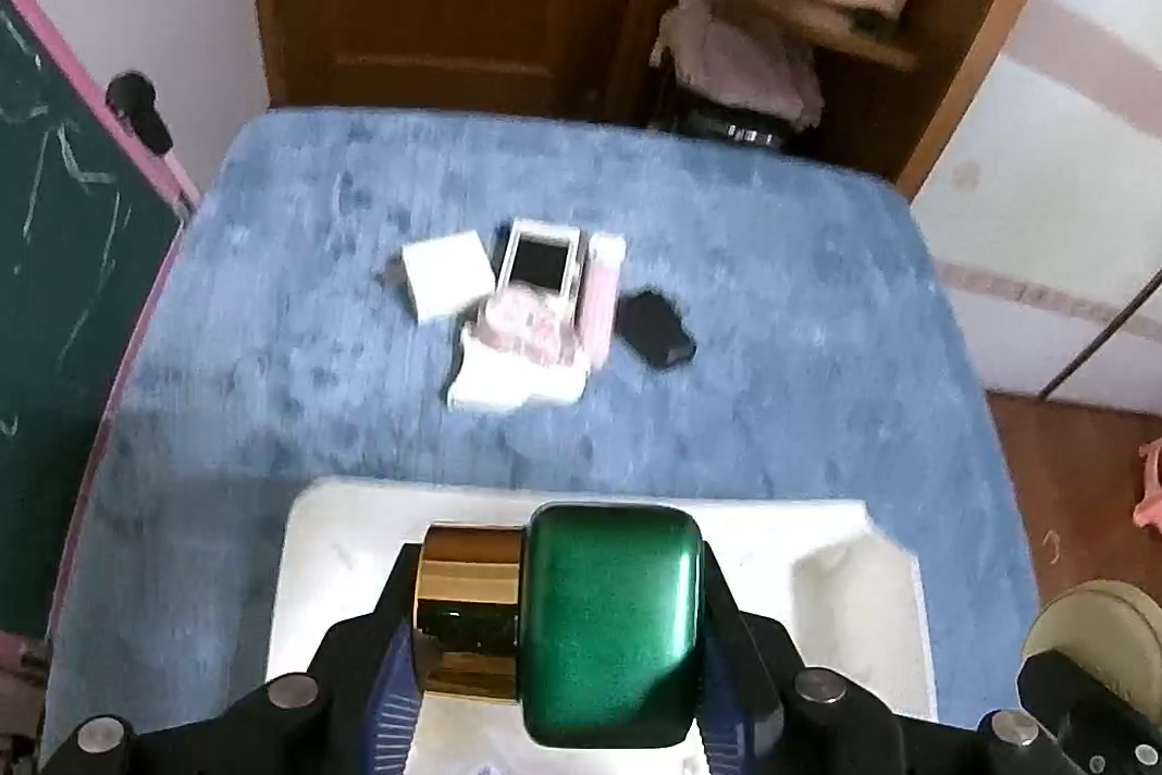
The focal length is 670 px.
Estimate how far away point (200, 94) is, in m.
1.12
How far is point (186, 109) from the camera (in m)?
1.08
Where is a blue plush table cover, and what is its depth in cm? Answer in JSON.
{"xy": [279, 372], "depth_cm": 42.0}
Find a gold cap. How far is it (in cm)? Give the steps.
Location: (472, 568)
Endpoints: (412, 609), (519, 614)
Span in pixels = √((519 - 412)² + (614 - 609)²) = 107 px
Actual span ≈ 1.6 cm
Depth = focal length · actual span / span in pixels = 670 · 1.6 / 107 = 10.0 cm
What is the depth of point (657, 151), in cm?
58.5
